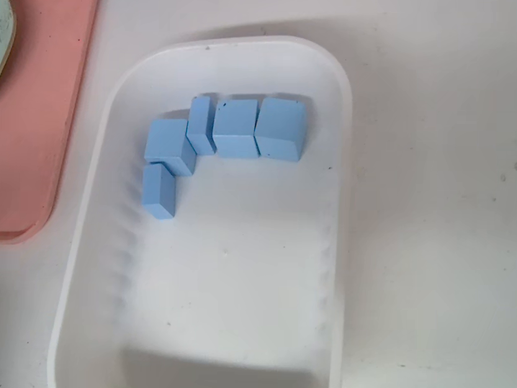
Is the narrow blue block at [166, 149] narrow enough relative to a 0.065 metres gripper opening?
Yes

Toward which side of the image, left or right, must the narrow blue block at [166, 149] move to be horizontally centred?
Right

